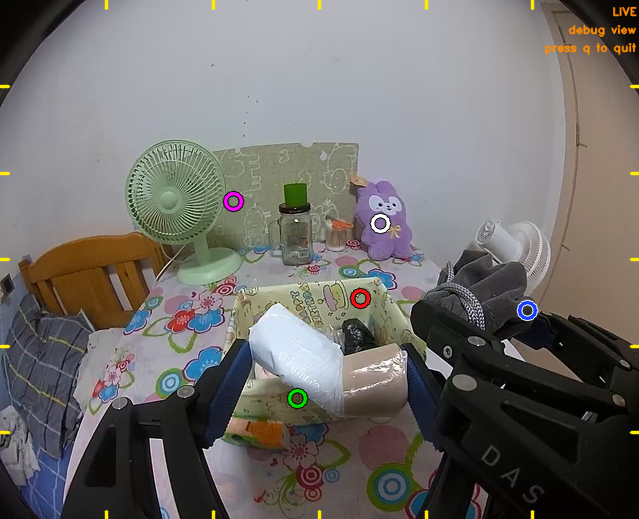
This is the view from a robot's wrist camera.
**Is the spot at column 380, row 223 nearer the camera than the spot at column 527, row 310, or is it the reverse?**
The spot at column 527, row 310, by the look of it.

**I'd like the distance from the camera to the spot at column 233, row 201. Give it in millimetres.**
Somewhere near 615 millimetres.

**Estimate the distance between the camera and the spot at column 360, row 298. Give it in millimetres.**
Looks like 341 millimetres.

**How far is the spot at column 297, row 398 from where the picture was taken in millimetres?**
I'd estimate 202 millimetres.

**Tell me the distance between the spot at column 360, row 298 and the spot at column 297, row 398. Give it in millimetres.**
Roughly 177 millimetres in a straight line.

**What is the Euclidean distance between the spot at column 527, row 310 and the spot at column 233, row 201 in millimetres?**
approx 667 millimetres

